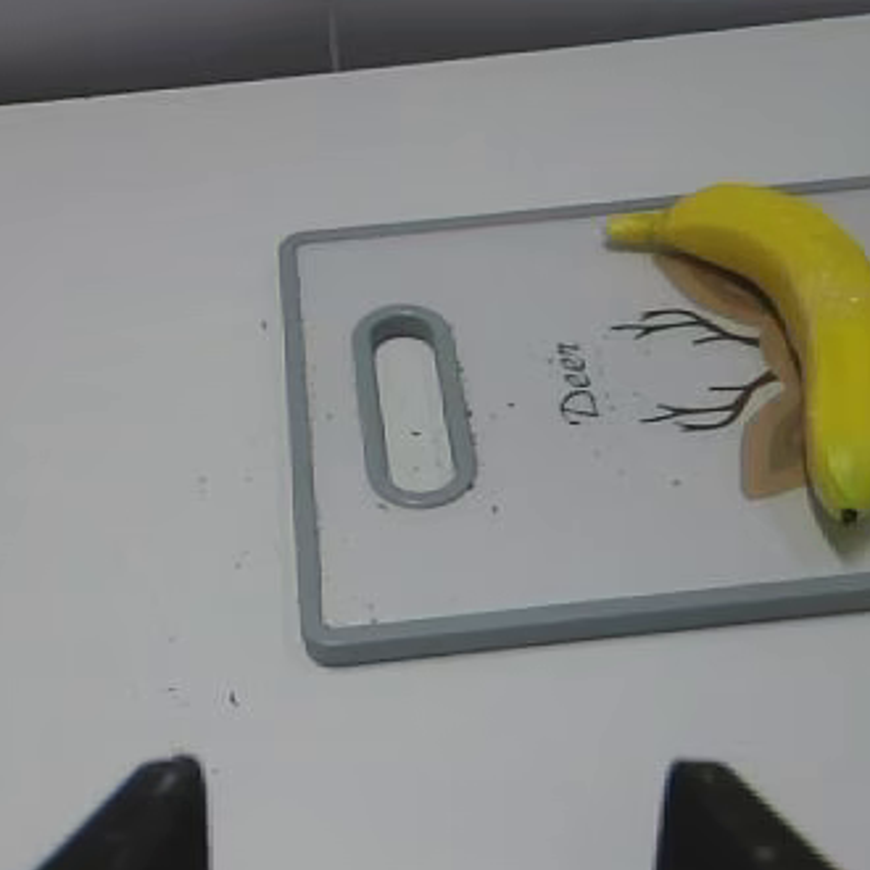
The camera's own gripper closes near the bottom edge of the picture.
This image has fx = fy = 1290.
What's the distance from the claw tips to the board located at 346,528?
[A] 616 mm [B] 327 mm
=> B
